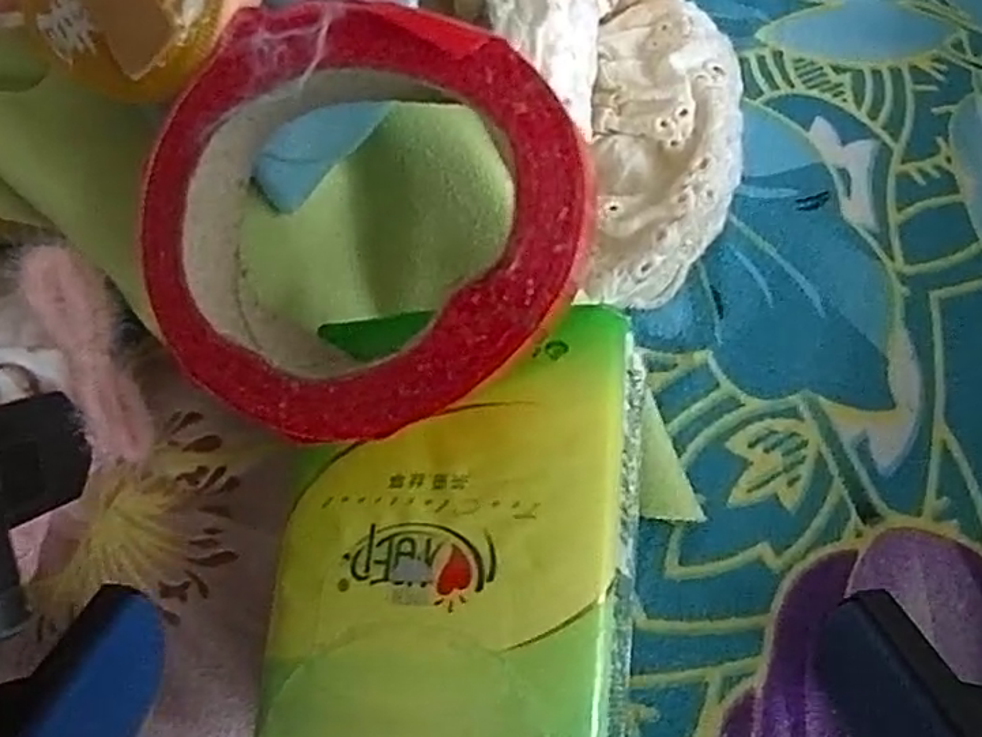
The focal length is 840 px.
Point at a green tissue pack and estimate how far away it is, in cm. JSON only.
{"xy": [452, 579], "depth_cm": 10.1}
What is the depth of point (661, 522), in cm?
12.7
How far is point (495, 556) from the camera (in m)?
0.101
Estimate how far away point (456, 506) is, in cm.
10.5
